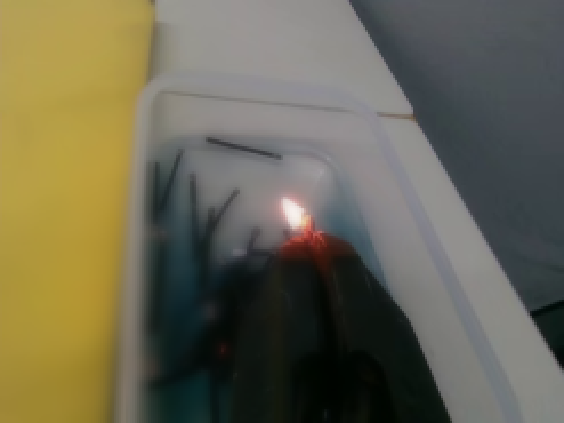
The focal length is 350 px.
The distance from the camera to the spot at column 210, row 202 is 18.8 cm.
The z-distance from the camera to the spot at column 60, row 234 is 15.7 cm.
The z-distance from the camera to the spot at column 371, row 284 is 7.3 cm.
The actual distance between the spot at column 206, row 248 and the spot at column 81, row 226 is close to 6.0 cm.
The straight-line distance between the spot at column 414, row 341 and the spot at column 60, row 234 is 15.8 cm.
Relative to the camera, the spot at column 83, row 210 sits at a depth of 16.7 cm.
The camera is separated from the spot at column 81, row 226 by 16.2 cm.
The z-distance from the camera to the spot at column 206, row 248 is 17.2 cm.
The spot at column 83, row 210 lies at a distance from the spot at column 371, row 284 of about 15.1 cm.
